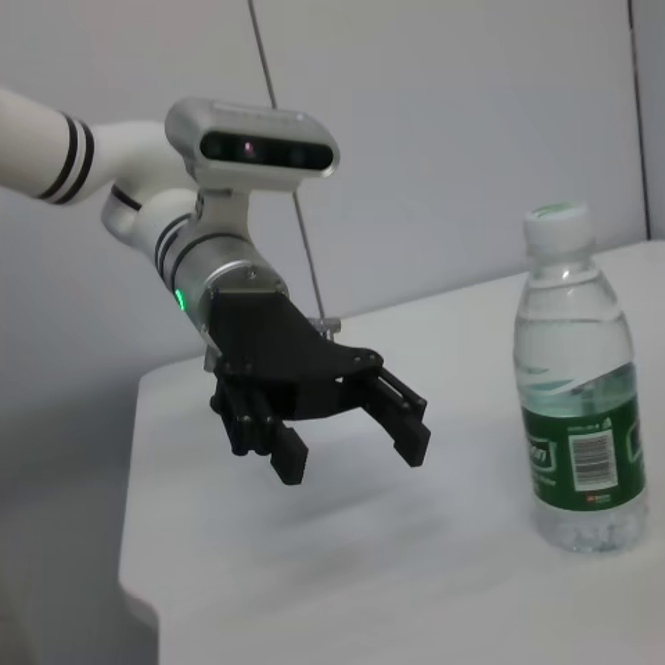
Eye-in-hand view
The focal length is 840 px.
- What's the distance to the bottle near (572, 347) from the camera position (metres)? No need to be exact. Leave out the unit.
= 0.40
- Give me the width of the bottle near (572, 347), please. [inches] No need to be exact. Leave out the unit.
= 2
